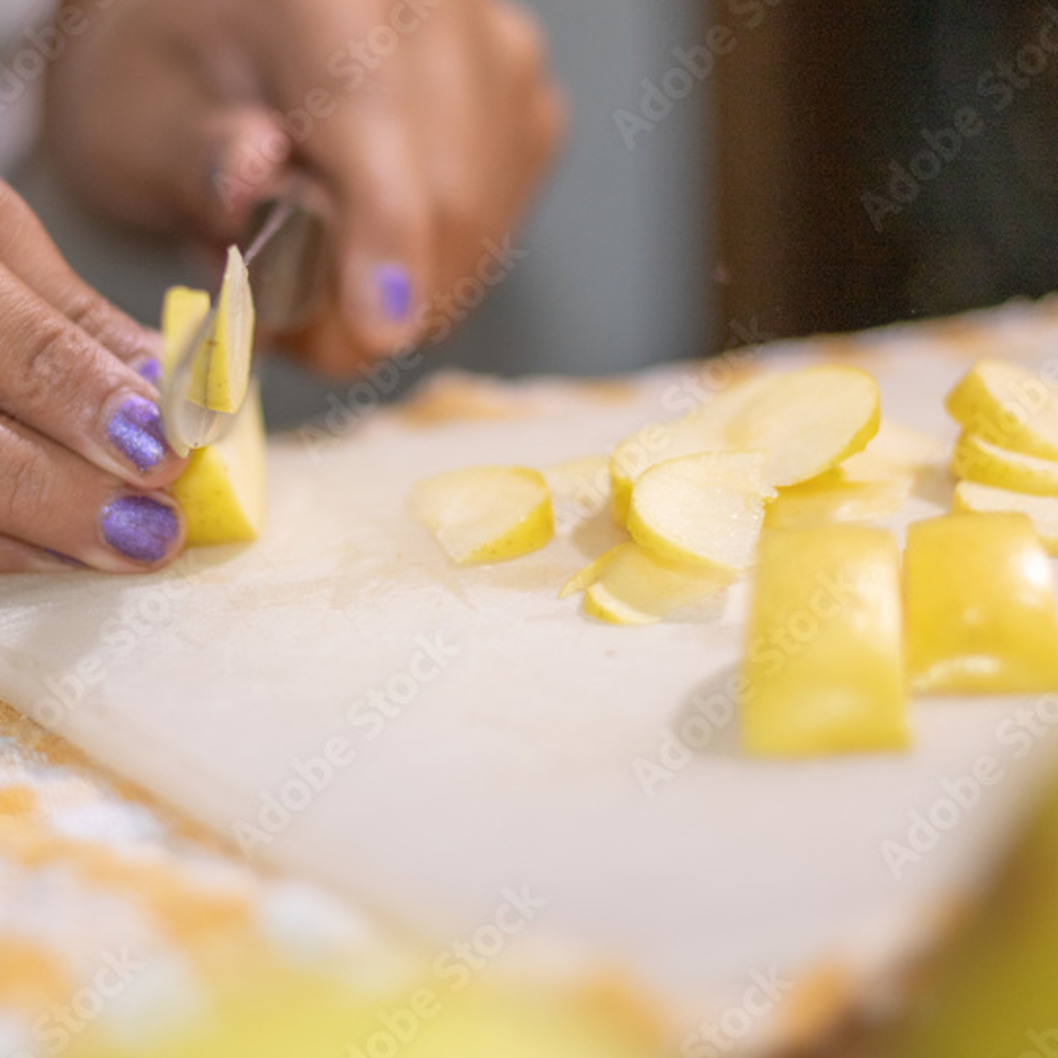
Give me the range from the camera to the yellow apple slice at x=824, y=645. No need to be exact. Depth: 43 cm.
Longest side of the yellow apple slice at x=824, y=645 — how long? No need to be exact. It measures roughly 4 cm.
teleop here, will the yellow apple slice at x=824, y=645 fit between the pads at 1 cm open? No.
